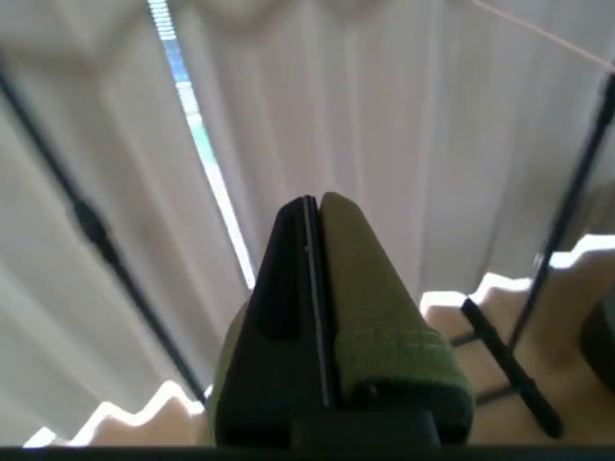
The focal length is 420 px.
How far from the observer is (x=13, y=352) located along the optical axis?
2.783 feet

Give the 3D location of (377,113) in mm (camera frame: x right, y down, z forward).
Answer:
(121, -205, 739)

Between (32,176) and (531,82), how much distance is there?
863 millimetres

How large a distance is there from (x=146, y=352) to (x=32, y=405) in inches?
11.53

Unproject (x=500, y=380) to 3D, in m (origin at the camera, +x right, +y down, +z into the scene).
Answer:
(0.490, 0.384, 1.089)

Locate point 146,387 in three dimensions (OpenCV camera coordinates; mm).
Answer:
(-422, 413, 1079)

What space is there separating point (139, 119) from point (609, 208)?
1230 millimetres

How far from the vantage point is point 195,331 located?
988mm

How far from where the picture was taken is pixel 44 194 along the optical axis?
0.602 meters

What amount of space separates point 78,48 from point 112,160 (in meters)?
0.167

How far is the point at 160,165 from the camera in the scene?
0.661 metres

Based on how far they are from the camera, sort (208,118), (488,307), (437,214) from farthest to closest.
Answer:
(488,307) → (437,214) → (208,118)

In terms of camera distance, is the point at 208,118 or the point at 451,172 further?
the point at 451,172

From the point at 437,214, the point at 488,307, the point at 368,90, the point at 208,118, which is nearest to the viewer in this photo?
the point at 208,118

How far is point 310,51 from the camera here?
588 mm

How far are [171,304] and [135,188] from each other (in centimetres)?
30.0

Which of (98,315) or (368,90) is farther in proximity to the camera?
(98,315)

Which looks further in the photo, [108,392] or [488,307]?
[488,307]

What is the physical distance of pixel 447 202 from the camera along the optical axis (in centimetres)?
98.7

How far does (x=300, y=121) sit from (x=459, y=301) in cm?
82.9

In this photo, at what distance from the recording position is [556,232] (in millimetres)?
777

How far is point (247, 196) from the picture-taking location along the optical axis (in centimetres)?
73.7

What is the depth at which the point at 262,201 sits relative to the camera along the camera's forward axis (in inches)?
30.58
